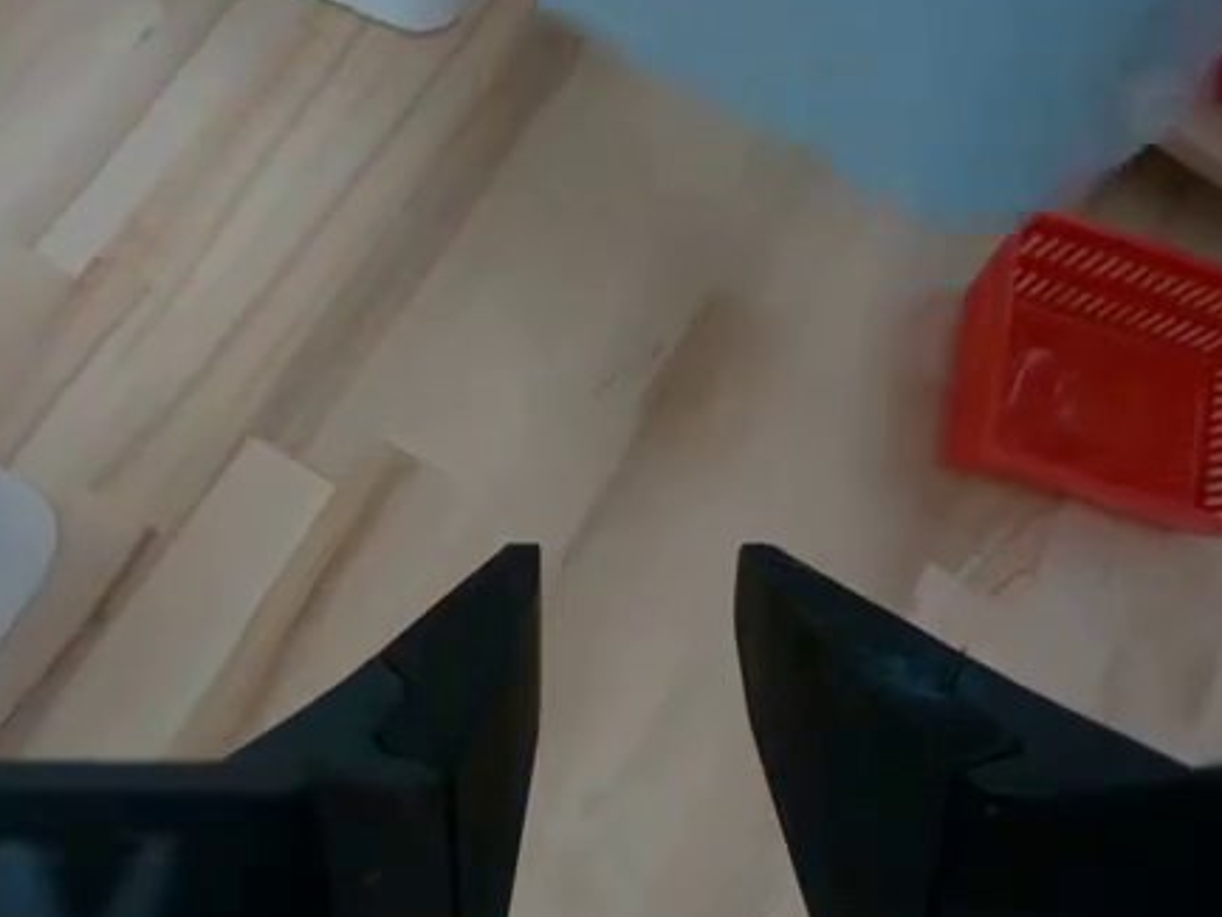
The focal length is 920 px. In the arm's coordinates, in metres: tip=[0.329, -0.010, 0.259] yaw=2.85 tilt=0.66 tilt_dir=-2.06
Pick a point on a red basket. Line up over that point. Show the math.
Red basket: at (1147, 365)
Where the gripper would land: (494, 679)
Offset right in the image ≈ 0.306 m
Offset up in the image ≈ 0.143 m
Image right, in the arm's axes = (cos(yaw), sin(yaw)) = (cos(2.85), sin(2.85)) = (-0.958, 0.287)
Image up, in the arm's axes = (-sin(yaw), cos(yaw)) = (-0.287, -0.958)
Move = offset right × image right + offset up × image up = 0.306 × (-0.958, 0.287) + 0.143 × (-0.287, -0.958) = (-0.334, -0.049) m
Goal = tip + move = (0.329, -0.010) + (-0.334, -0.049) = (-0.005, -0.059) m
Length of the move = √((-0.334)² + (-0.049)²) = 0.338 m
Lined up before moving (within 0.02 m)? 0.338 ≥ 0.02, so no
